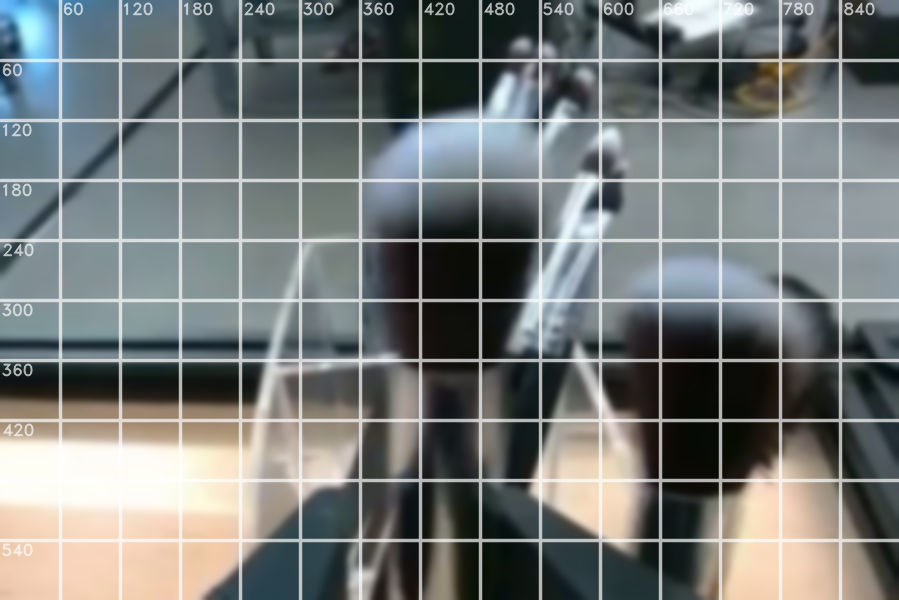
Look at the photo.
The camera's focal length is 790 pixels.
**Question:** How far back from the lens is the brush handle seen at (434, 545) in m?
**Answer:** 0.091 m

